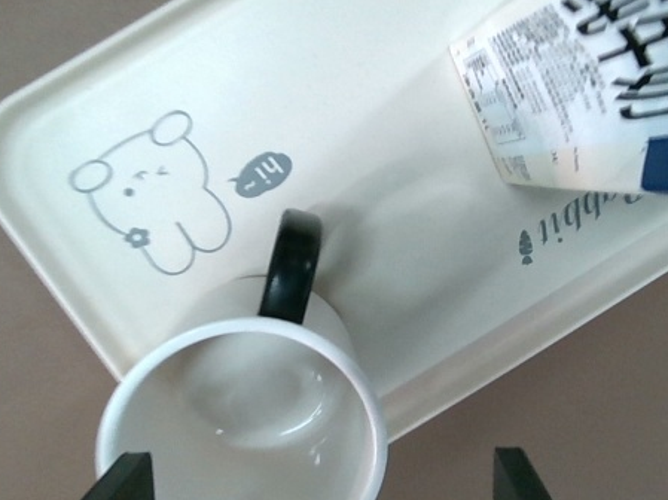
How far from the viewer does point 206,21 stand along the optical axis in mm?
253

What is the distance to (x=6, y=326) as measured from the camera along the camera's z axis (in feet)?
0.879

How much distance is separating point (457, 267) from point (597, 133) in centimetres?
10.9

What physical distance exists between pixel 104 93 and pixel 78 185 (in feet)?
0.138

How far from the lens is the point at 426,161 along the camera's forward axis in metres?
0.272

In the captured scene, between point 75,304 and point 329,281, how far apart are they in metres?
0.115

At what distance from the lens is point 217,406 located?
274mm

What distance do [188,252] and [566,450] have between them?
0.723ft

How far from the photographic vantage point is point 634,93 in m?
0.160

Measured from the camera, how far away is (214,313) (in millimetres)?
210

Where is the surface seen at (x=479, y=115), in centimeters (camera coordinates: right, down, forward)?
(6.7, -6.2, 26.1)

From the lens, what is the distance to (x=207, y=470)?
0.244 meters

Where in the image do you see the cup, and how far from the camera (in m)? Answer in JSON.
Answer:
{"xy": [243, 450], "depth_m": 0.269}

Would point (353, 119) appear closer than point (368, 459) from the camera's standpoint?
No

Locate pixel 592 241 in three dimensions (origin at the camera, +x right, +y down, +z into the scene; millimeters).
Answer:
(131, -4, 285)

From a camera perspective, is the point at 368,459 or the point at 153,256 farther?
the point at 153,256

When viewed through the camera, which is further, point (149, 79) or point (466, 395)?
point (466, 395)

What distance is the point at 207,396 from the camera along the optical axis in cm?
27.2
